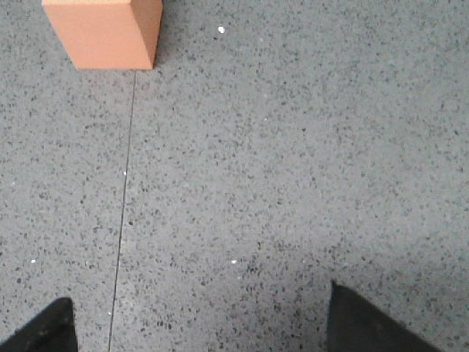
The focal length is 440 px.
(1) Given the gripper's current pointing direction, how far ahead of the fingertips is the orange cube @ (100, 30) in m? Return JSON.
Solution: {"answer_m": 0.226}
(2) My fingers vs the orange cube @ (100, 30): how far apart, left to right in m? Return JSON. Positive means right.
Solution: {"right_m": -0.068}
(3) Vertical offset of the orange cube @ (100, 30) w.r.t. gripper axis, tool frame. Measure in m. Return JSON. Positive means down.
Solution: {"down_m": -0.076}
